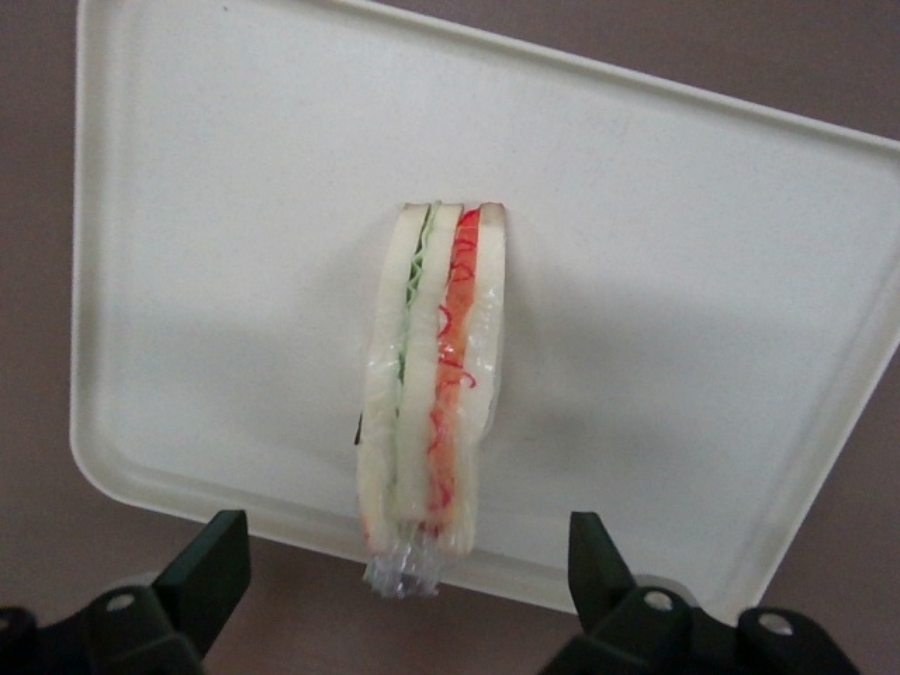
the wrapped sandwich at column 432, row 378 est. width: 4.7 cm
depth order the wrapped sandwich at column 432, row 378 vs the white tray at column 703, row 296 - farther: the white tray
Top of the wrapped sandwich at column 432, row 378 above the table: 9.6 cm
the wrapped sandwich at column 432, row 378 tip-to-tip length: 16.0 cm
